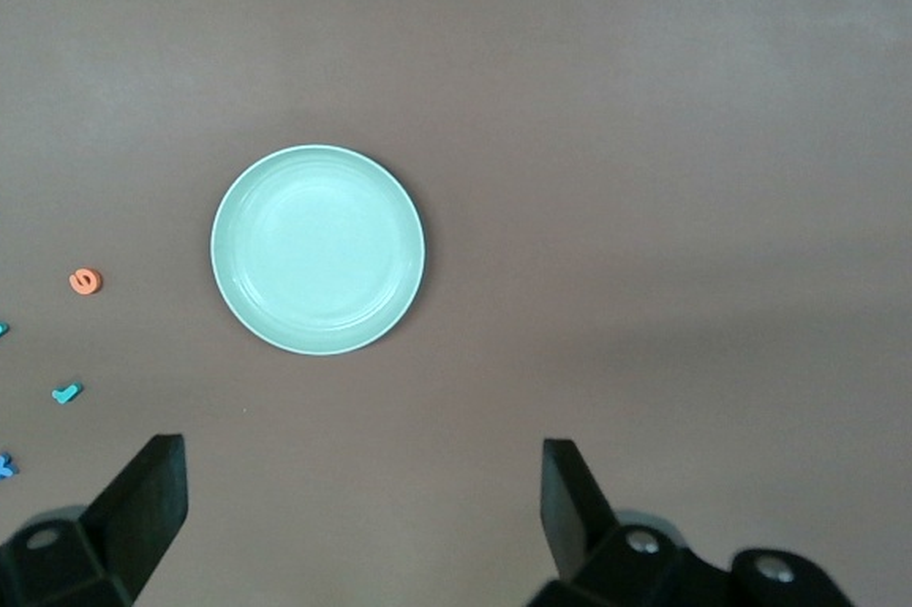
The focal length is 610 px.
Quick sanity check: is the blue plate at x=316, y=242 closer than 0.23 m to the end effector tips? True or false?
False.
